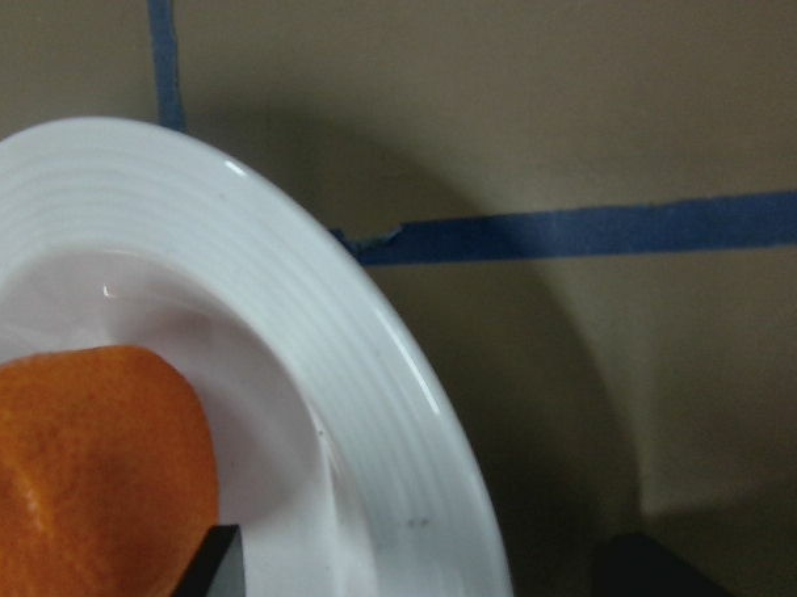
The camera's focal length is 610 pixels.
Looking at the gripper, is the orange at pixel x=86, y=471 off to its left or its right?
The lateral correction needed for the orange at pixel x=86, y=471 is to the left.
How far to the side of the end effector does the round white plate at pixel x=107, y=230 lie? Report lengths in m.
The left/right gap between the gripper fingers and the round white plate at pixel x=107, y=230 measures 0.079m left.
